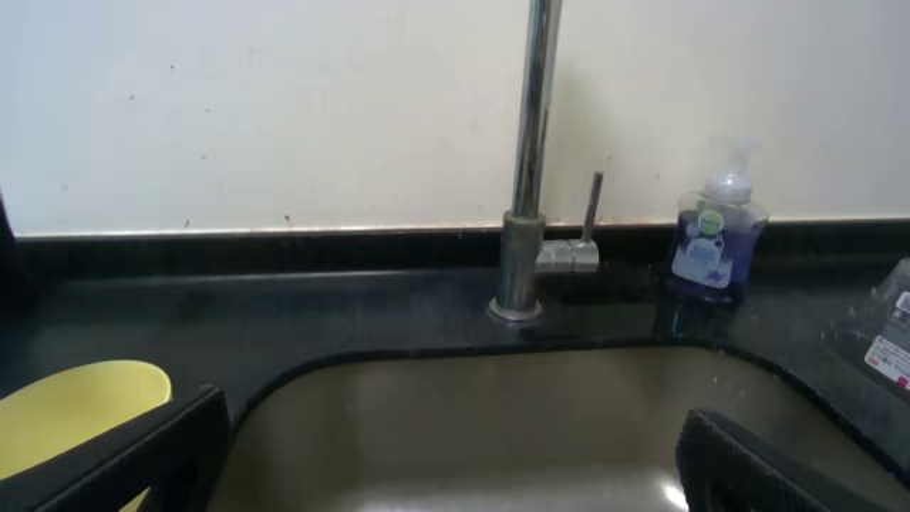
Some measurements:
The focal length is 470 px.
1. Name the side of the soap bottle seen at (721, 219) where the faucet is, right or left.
left
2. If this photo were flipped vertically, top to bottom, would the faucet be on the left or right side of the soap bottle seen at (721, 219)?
left
